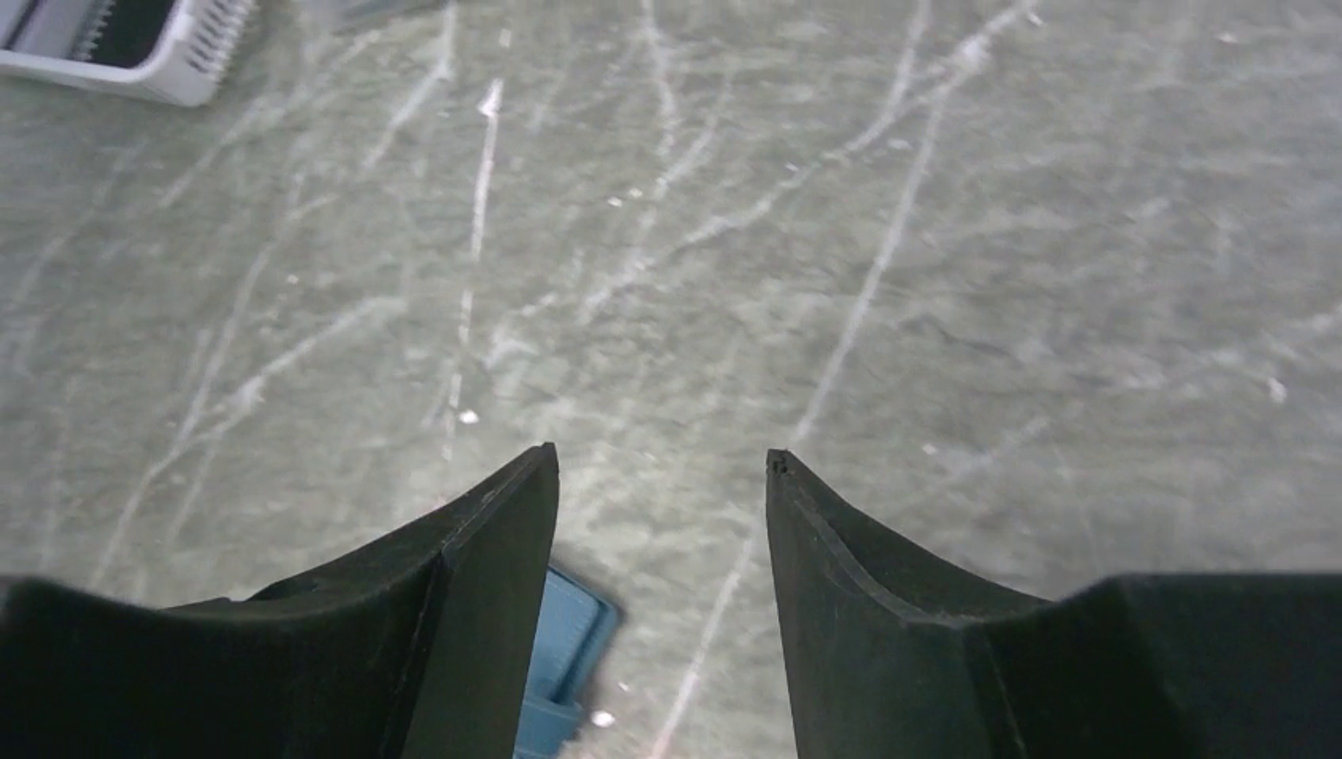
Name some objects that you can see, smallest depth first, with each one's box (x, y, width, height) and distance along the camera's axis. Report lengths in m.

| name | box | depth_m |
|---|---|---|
| blue plastic box | [514, 568, 105, 191] | 0.272 |
| white plastic basket | [0, 0, 256, 108] | 0.364 |

